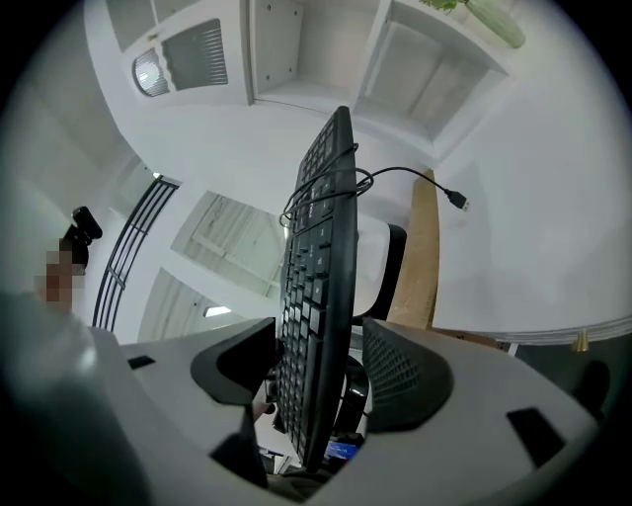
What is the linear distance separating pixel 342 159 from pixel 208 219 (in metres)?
2.398

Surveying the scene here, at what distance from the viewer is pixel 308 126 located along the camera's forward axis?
530mm

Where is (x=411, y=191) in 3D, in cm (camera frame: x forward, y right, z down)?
(62.3, 45.0, -27.9)

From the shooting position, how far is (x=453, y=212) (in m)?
0.207

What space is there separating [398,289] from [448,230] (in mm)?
248

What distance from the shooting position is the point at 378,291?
1.737ft

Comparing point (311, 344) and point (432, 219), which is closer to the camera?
point (311, 344)

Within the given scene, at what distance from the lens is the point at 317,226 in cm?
12.9

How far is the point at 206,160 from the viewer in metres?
0.930

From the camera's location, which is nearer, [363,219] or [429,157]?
[429,157]

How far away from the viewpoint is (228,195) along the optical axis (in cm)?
137.2

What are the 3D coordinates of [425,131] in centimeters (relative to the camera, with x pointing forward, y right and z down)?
(30.0, 30.3, -33.0)

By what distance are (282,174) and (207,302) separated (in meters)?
2.925

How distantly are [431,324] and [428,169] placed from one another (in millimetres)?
568

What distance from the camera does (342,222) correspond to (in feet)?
0.396

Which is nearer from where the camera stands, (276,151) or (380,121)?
(380,121)

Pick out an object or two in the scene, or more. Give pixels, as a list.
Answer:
- USB cable (456,199)

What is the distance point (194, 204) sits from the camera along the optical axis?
1338 millimetres
